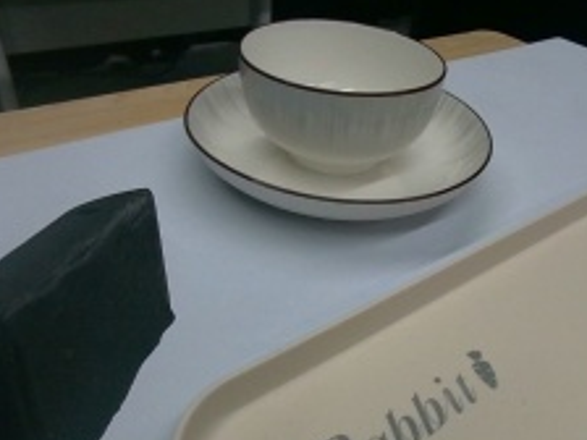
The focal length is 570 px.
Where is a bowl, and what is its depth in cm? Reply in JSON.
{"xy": [331, 106], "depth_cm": 27.4}
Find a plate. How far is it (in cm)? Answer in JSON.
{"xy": [415, 179], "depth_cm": 34.5}
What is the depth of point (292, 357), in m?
0.218
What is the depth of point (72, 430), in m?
0.064
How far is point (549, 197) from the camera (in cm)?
36.3
